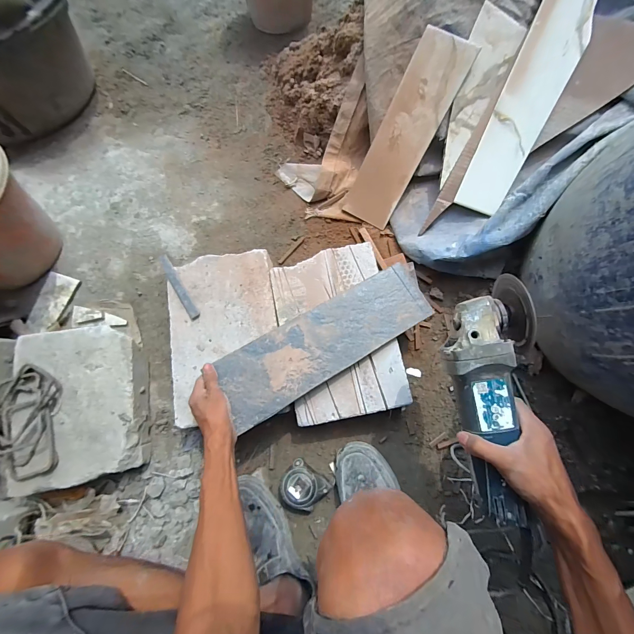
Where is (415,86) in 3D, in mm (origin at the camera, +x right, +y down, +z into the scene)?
(182, -424, 576)

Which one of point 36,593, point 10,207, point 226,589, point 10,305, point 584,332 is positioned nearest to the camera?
point 36,593

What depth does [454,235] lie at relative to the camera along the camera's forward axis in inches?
23.88

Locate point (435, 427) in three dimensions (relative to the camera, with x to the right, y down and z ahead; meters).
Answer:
(0.221, 0.206, 0.582)

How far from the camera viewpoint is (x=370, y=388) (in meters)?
0.537

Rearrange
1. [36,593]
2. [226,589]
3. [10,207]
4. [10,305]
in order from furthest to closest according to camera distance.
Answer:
1. [10,305]
2. [10,207]
3. [226,589]
4. [36,593]

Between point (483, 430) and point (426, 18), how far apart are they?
2.205 ft

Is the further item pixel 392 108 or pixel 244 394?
pixel 392 108

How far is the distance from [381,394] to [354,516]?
1.112ft

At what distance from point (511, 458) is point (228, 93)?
1.049 m

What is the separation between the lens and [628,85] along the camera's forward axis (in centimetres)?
49.7

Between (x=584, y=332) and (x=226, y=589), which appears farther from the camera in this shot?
(x=584, y=332)

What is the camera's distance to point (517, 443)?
0.343 metres

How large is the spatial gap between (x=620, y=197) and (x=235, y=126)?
821 millimetres

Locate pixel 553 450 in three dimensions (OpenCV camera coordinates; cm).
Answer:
(25.1, 14.1, 33.1)

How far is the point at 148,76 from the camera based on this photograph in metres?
0.917

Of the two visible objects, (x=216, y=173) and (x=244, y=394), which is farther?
(x=216, y=173)

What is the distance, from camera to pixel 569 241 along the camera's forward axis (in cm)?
42.5

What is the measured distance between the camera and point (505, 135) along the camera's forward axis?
549 mm

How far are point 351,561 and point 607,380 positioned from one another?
17.37 inches

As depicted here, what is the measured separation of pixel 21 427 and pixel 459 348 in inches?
27.01

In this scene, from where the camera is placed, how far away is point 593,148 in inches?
19.07

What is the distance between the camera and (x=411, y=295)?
0.557m
